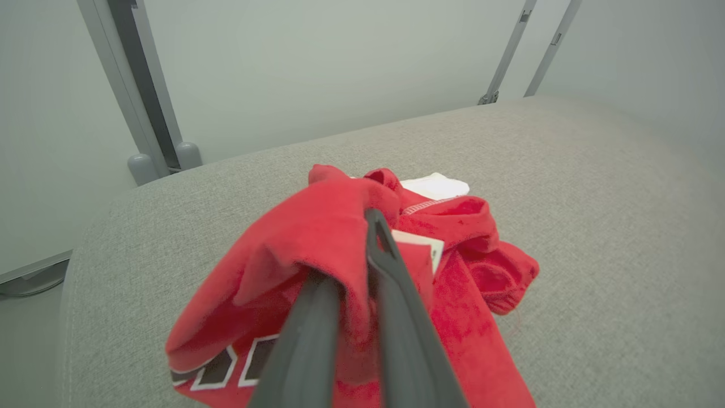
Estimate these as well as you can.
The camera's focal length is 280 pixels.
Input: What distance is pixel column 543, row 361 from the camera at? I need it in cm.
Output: 18.0 cm
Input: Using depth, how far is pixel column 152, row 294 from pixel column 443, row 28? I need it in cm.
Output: 82.3 cm
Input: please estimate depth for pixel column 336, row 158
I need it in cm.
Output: 34.0 cm
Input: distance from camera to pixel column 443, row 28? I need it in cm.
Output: 71.6 cm
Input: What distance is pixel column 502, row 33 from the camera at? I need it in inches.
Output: 34.2 in
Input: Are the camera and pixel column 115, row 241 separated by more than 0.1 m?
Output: yes
